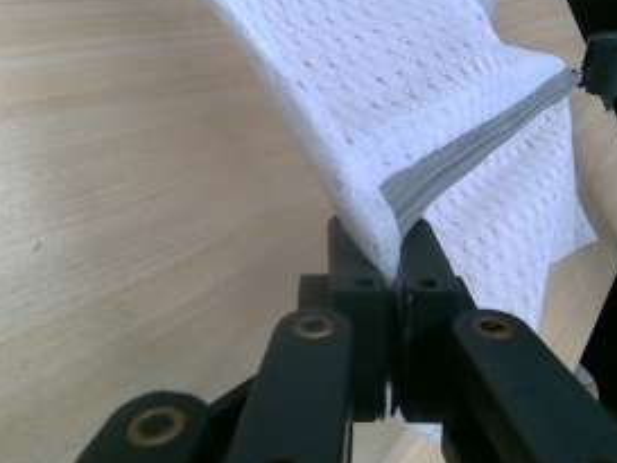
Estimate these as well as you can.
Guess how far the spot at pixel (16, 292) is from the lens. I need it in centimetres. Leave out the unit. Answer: 10.3
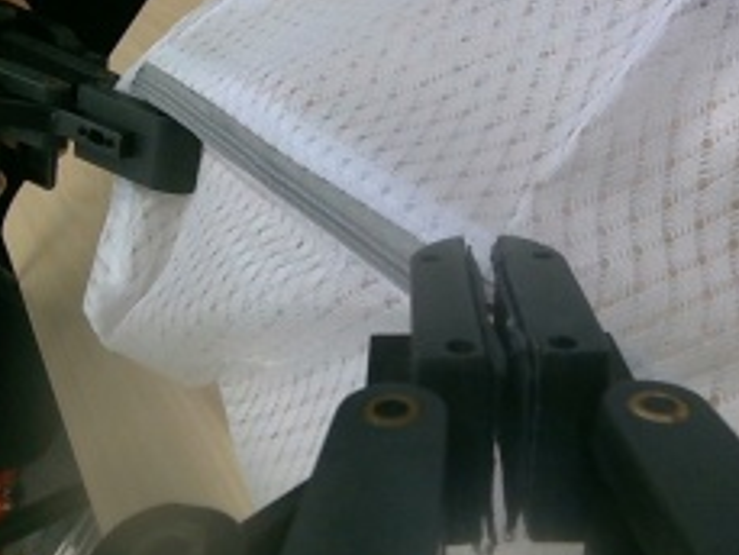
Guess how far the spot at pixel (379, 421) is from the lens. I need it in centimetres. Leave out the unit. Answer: 6.8
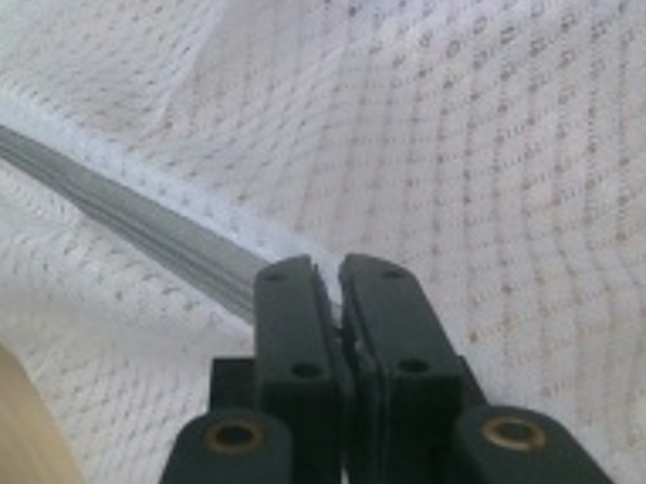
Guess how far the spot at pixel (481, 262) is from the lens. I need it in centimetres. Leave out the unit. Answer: 16.4
